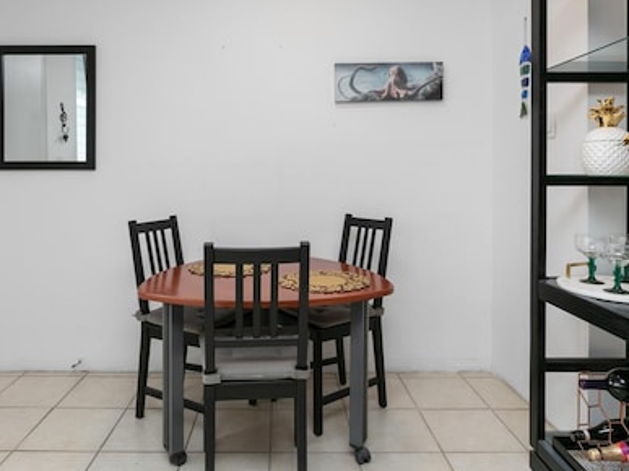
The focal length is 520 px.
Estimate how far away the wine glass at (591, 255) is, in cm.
184.5
